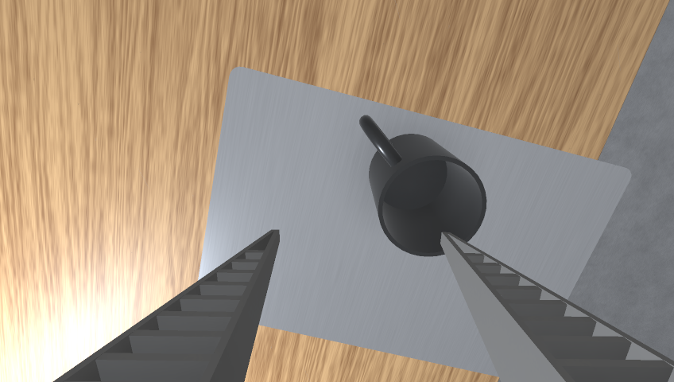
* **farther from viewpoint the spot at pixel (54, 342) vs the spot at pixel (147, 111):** The spot at pixel (54, 342).
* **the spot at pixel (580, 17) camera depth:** 29 cm.
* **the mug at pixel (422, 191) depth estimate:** 33 cm.
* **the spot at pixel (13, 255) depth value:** 36 cm.
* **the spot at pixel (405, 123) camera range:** 32 cm.
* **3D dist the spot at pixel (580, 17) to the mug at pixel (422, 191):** 19 cm.
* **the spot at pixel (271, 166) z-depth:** 33 cm.
